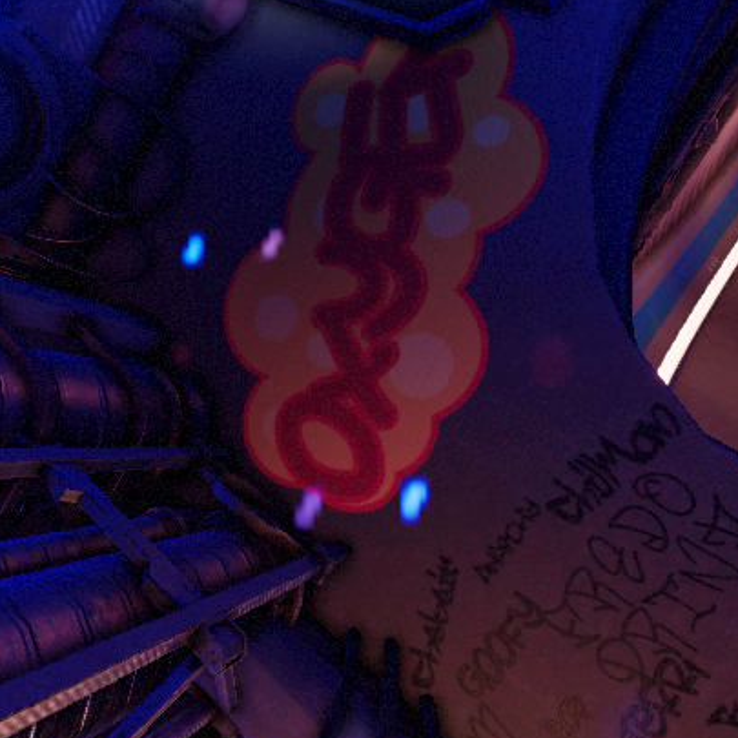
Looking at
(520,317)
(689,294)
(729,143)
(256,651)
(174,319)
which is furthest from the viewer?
(729,143)

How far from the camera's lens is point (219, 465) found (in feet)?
25.3

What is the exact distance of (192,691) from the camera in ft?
21.8

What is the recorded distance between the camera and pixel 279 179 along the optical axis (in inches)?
347

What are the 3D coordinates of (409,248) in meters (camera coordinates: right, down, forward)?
(0.49, -1.64, 8.05)

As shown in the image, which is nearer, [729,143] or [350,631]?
[350,631]

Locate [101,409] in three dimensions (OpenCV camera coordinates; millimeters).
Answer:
(-3135, 469, 6428)

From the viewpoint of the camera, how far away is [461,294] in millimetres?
7762

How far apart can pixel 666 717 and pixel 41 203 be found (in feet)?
38.1

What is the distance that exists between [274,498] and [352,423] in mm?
1590

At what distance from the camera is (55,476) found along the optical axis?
5069mm

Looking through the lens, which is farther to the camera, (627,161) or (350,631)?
(627,161)

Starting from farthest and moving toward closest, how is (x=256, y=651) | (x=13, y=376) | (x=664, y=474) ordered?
(x=664, y=474)
(x=256, y=651)
(x=13, y=376)

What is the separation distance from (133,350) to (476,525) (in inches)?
219

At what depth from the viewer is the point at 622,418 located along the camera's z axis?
23.2ft

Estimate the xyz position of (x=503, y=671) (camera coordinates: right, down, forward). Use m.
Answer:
(1.50, 3.50, 7.13)

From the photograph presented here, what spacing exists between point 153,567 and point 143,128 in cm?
797

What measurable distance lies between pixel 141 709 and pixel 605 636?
504 centimetres

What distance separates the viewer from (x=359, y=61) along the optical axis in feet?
28.2

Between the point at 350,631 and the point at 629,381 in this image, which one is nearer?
the point at 629,381

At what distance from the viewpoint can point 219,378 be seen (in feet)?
28.7

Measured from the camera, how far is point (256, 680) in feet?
20.6

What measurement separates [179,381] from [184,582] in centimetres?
378
